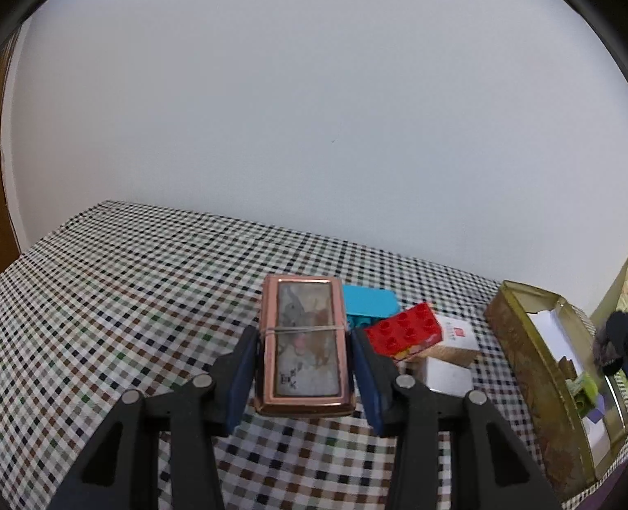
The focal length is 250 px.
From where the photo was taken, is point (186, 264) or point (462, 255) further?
point (462, 255)

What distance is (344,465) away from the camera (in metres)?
0.122

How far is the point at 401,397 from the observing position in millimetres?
69

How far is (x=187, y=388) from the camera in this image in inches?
2.62

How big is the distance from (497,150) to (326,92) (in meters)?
0.268

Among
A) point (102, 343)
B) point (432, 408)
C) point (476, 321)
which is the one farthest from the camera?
point (476, 321)

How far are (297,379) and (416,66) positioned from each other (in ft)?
1.252

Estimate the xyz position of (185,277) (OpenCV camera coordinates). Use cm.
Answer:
(-15.1, 2.6, 26.8)

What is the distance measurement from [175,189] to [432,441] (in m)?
0.490

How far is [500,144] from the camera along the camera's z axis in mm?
276

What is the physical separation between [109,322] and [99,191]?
46.2 cm

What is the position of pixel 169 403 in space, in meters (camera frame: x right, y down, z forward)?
(-0.048, 0.049, 0.062)

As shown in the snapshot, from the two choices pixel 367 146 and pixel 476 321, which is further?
pixel 367 146

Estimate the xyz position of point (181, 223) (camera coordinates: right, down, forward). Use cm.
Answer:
(-21.7, -5.5, 37.3)

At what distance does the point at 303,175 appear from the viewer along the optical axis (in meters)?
0.366

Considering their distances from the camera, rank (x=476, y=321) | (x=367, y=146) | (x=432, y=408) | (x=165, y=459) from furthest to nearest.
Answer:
1. (x=367, y=146)
2. (x=476, y=321)
3. (x=165, y=459)
4. (x=432, y=408)

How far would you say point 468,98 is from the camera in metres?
0.257

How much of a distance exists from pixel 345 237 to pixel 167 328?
0.292 meters

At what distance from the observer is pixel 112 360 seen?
5.91 inches

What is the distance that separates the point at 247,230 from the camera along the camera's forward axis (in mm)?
383

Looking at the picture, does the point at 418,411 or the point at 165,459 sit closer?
the point at 418,411

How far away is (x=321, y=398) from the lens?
89 mm

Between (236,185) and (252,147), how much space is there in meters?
0.071
